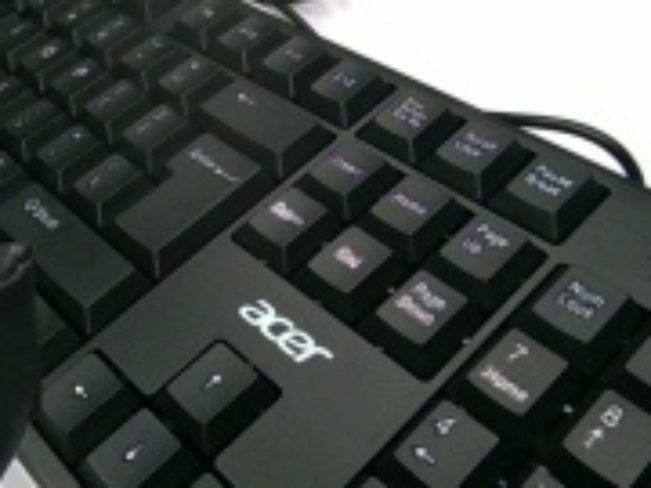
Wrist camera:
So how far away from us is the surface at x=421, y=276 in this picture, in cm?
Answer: 15.9 cm.
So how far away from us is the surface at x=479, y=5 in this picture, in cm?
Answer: 25.1 cm.
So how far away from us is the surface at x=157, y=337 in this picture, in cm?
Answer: 16.1 cm.
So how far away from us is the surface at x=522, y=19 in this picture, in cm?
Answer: 24.2 cm.
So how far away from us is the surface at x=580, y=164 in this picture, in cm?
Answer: 17.1 cm.
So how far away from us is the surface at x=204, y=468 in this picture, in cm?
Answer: 14.4 cm.
